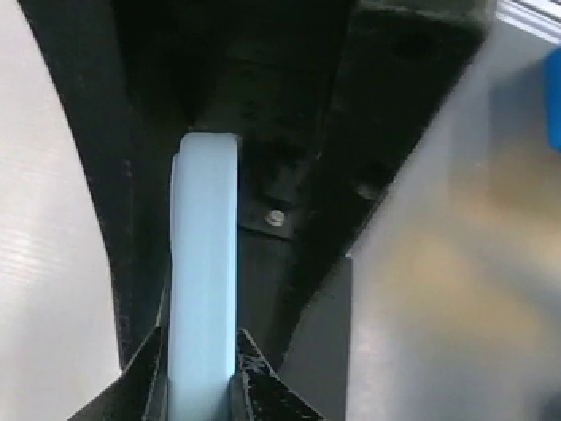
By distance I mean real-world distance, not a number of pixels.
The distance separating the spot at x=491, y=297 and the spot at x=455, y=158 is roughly 14.9 centimeters.
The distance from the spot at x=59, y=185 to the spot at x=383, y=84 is 39.2 centimeters.
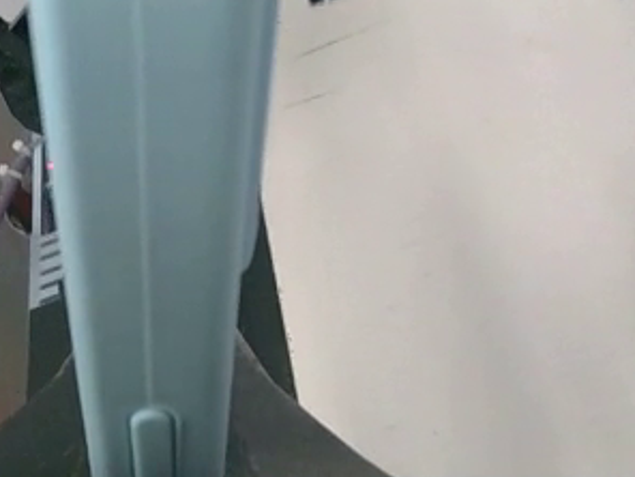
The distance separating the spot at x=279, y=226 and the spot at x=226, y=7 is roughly 45.5 centimeters.
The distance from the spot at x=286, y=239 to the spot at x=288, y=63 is 14.0 centimeters.
